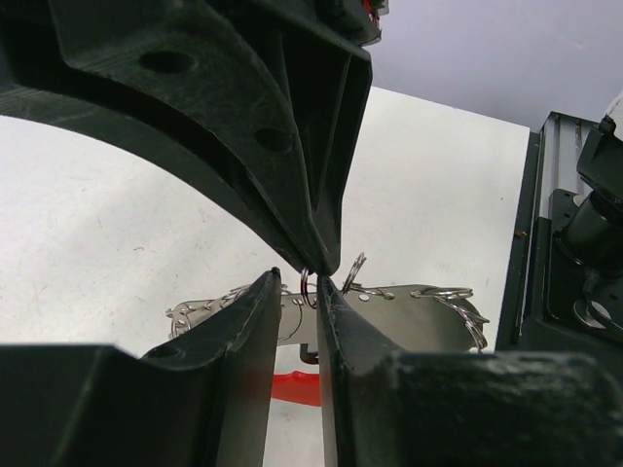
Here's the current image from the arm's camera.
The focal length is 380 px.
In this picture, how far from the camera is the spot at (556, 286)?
Somewhere near 34.7 cm.
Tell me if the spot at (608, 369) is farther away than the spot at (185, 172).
Yes
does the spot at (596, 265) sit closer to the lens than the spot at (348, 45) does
No
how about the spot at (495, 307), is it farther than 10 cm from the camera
Yes
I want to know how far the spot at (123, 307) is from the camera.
Approximately 31.5 cm.
